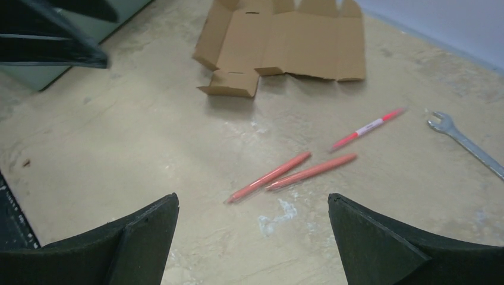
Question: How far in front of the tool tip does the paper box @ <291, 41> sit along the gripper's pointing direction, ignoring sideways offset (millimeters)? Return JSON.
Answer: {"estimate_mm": 423}

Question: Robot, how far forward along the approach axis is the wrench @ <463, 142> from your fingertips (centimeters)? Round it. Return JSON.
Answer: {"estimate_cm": 18}

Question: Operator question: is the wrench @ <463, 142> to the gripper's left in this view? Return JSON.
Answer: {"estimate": false}

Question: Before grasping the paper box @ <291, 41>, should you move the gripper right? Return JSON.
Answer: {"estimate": true}

